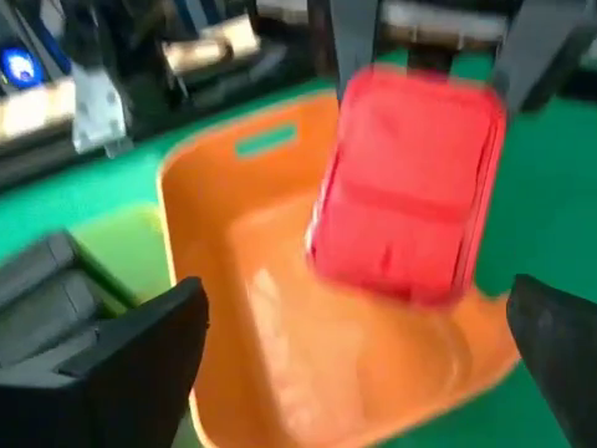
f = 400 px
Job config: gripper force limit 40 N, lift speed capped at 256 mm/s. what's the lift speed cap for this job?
256 mm/s

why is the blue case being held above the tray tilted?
The case is red, not blue

Roughly how far is point column 215, row 334 from point column 182, row 222 in the actual scene, in mm?
72 mm

Let me check the distance from the orange tray at column 294, row 362 to point column 302, row 40. (Unit: mm)
183 mm

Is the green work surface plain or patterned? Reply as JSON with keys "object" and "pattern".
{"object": "green work surface", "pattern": "plain"}

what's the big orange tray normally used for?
Holding or carrying items

